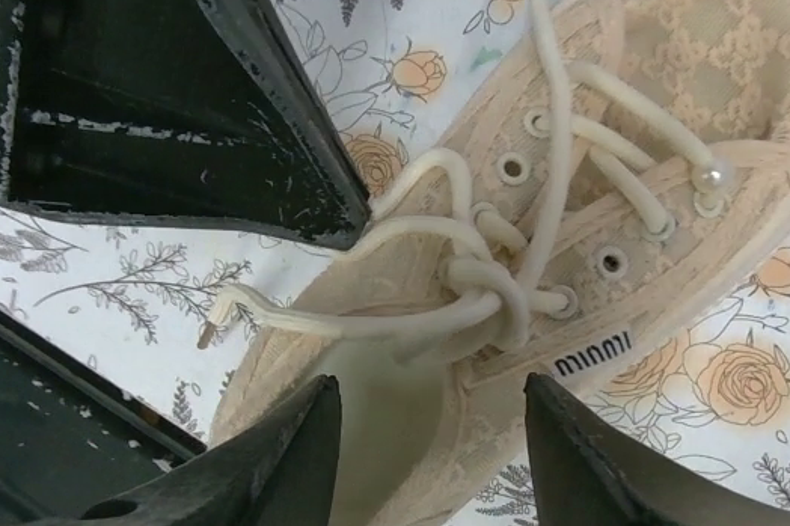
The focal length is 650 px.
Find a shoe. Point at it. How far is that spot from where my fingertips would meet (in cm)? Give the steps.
Where the fingertips would meet: at (430, 390), depth ≈ 14.9 cm
Shoe: at (549, 249), depth ≈ 15.9 cm
Ahead = object depth − fingertip depth = 15.9 − 14.9 = 1.0 cm
Right of the fingertips ≈ 2.9 cm
Down from the fingertips ≈ -3.3 cm
Total distance = √(ahead² + right² + down²) = √(1.0² + 2.9² + (-3.3)²) = 4.5 cm
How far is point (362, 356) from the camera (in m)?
0.157
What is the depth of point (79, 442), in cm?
24.5
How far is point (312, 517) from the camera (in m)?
0.118
